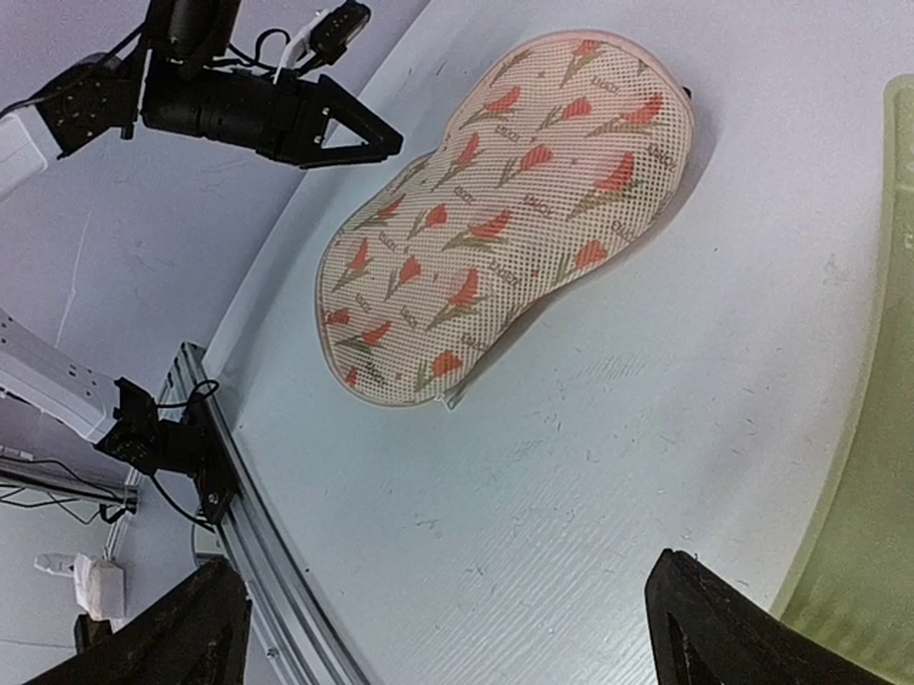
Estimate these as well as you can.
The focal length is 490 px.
the pale green basket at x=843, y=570 observed depth = 0.173m
the pale green basket in-plane TCP correction = 0.199m to the right and 0.091m down
